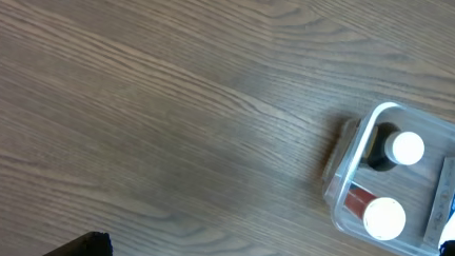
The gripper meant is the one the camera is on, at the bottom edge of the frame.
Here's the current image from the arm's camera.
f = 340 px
What's the sideways correction so the jaws line up with the white cap at (384, 213)? Round it.
Answer: Centering the tool tip on the white cap at (384, 213) calls for a sideways translation of 4 inches to the right.
3 inches forward along the gripper axis — would that still leave it short of the white cap at (384, 213)?
Answer: yes
